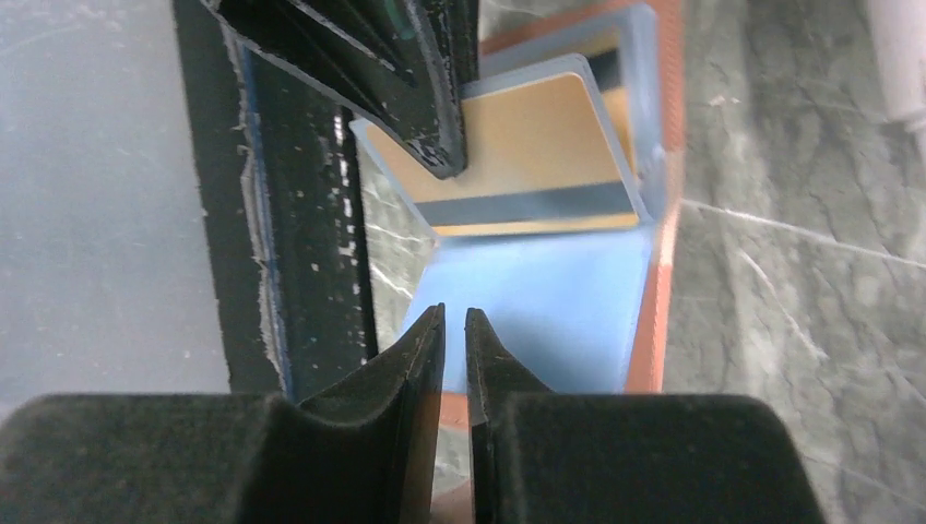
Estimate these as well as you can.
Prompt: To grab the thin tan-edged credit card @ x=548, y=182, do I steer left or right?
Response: right

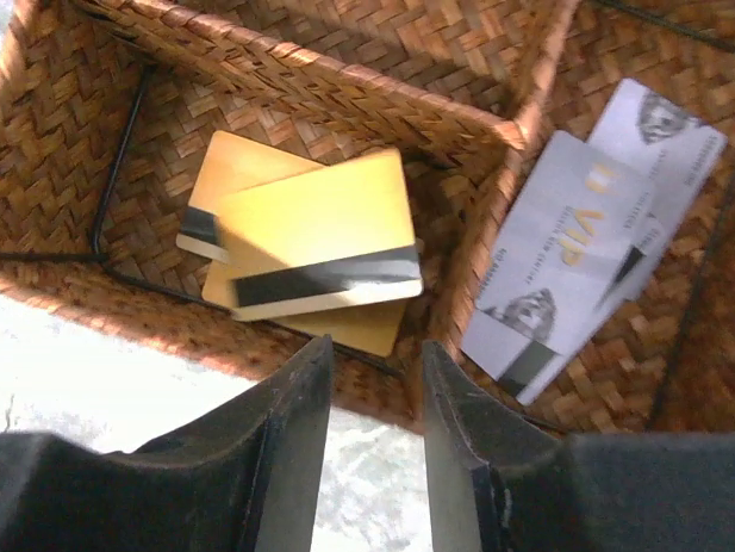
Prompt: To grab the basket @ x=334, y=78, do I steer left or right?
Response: left

